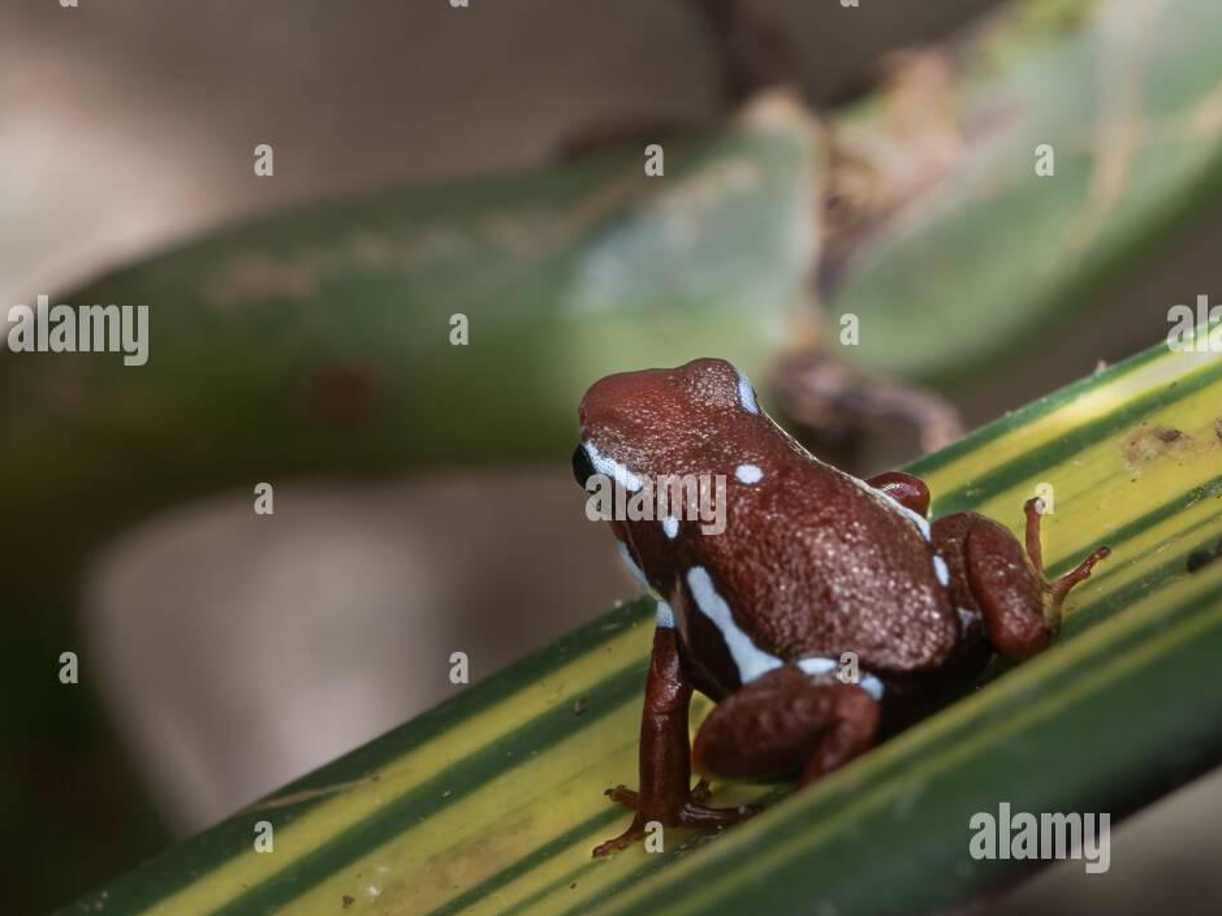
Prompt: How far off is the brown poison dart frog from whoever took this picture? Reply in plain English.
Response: Looks like 3.8 inches.

